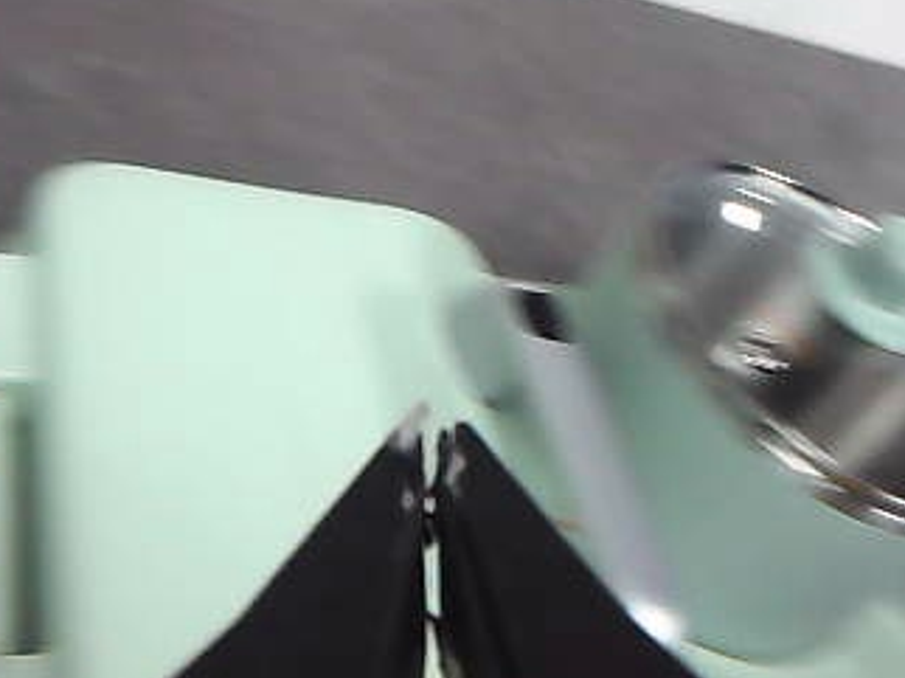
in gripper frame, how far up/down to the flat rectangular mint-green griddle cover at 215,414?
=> The gripper should go 0.122 m down.
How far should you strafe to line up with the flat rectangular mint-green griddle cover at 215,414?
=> I'd say 0.062 m left.
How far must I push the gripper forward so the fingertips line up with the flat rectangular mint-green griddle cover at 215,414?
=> Something like 0.207 m.
